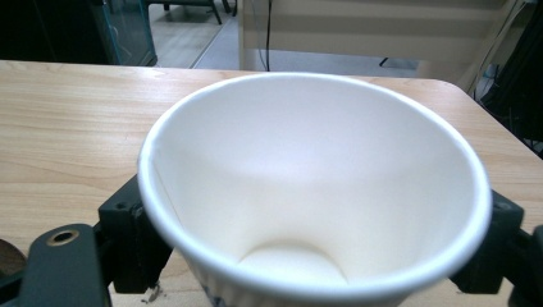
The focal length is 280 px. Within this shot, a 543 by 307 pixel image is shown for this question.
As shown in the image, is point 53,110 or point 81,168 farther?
point 53,110

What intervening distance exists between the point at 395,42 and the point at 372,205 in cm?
144.7

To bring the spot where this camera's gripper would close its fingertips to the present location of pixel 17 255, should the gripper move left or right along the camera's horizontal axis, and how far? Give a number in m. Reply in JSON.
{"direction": "left", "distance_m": 0.117}

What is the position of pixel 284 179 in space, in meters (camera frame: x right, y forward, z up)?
(0.005, 0.100, -0.009)

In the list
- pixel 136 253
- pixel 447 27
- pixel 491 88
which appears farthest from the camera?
pixel 447 27

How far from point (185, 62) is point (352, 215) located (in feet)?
7.088

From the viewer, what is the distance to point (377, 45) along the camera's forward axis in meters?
1.330

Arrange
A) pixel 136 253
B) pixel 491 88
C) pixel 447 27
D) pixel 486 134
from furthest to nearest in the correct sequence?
pixel 447 27 > pixel 491 88 > pixel 486 134 > pixel 136 253

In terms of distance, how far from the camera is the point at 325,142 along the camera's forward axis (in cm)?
10.6

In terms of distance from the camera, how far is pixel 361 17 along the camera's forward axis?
125.8 cm

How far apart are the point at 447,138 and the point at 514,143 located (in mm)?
225

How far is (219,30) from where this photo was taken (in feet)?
8.933

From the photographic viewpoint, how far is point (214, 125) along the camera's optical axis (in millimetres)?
77

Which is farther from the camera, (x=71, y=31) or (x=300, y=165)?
(x=71, y=31)

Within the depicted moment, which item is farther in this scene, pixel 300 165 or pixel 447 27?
pixel 447 27

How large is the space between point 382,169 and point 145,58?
6.430ft

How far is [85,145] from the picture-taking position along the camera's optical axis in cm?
21.0

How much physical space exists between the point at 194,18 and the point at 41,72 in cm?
311.1

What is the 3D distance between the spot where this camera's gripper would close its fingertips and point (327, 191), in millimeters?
16

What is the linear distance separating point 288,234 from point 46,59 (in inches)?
54.51

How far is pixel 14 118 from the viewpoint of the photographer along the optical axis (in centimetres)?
23.5

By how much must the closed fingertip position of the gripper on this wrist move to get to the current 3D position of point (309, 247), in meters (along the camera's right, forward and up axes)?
(0.010, 0.022, -0.037)

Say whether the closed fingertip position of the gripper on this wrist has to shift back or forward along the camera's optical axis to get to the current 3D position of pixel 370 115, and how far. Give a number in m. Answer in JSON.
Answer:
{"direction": "back", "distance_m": 0.033}

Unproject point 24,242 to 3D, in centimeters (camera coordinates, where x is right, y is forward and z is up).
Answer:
(-12.9, 14.5, -4.6)

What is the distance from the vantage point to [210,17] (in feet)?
10.134

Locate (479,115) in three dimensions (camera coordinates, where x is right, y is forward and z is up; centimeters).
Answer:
(20.3, 26.7, 3.7)

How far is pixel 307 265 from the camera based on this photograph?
0.423 feet
